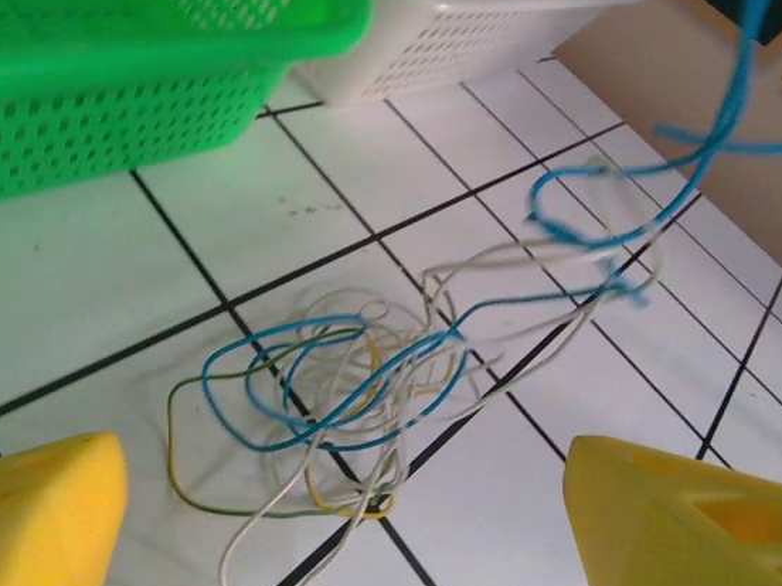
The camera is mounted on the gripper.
<question>Suppose I mirror this picture across its horizontal axis. Would the green basket seen at x=70, y=50 then appear on the left or right?
A. left
B. right</question>
<answer>A. left</answer>
<question>Pulling the green basket seen at x=70, y=50 to centre it in the picture: is the leading edge its left or right side?
A. left
B. right</question>
<answer>B. right</answer>
